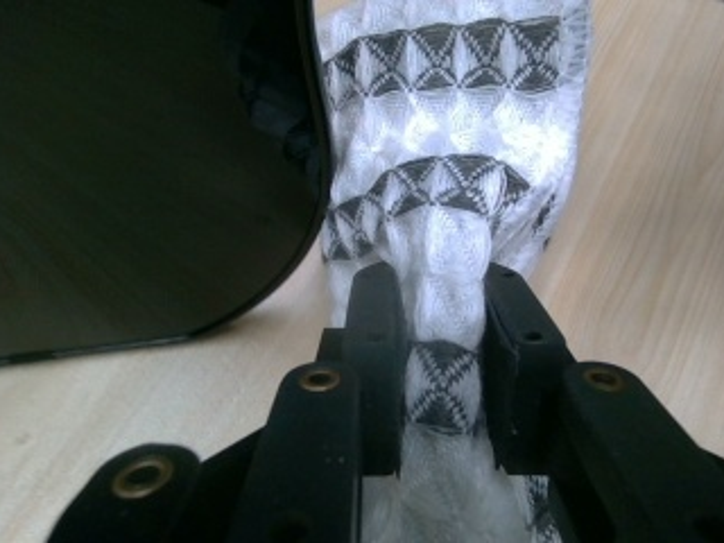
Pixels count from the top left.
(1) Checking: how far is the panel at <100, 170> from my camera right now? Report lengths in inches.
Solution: approximately 4.1 inches
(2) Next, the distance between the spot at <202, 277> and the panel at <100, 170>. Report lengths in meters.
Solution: approximately 0.046 meters
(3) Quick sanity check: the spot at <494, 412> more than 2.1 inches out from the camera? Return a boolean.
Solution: true
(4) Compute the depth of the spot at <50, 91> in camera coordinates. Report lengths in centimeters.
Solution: approximately 8.6 centimeters
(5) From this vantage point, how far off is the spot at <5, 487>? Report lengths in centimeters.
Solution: approximately 15.0 centimeters
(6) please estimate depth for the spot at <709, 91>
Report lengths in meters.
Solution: approximately 0.250 meters
